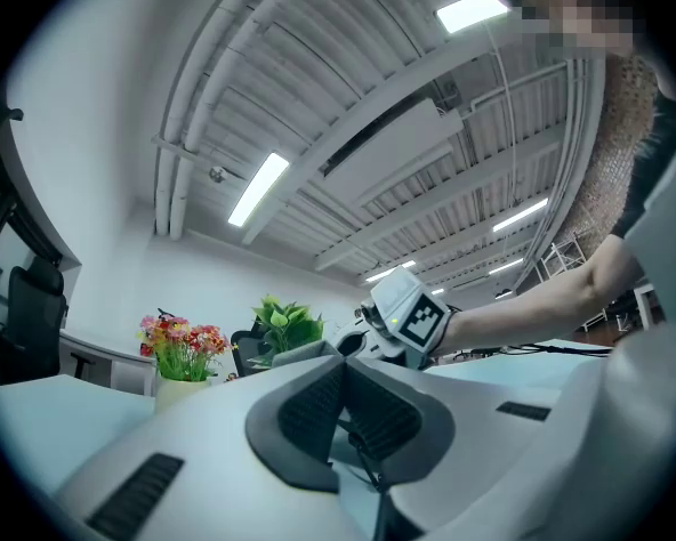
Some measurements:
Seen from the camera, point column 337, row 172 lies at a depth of 2.06 m.
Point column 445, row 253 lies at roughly 4.80 m from the camera.
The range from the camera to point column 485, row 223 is 3.53 m.
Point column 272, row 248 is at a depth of 3.80 m.
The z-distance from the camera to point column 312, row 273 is 4.51 m.
